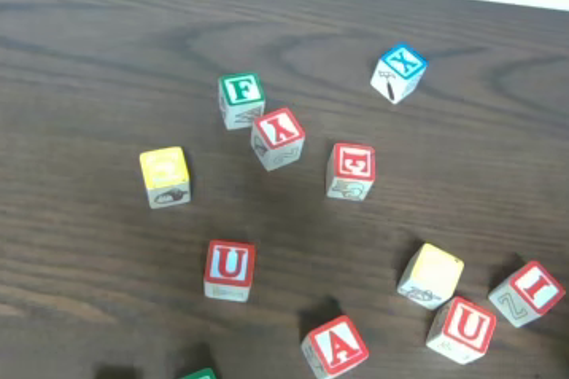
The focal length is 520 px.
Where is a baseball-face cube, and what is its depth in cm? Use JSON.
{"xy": [277, 137], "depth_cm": 38.0}
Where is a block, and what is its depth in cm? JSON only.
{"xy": [332, 344], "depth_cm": 31.9}
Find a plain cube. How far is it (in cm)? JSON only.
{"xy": [428, 282], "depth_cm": 34.5}
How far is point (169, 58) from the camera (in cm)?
44.2
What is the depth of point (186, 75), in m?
0.436
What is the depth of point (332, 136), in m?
0.424
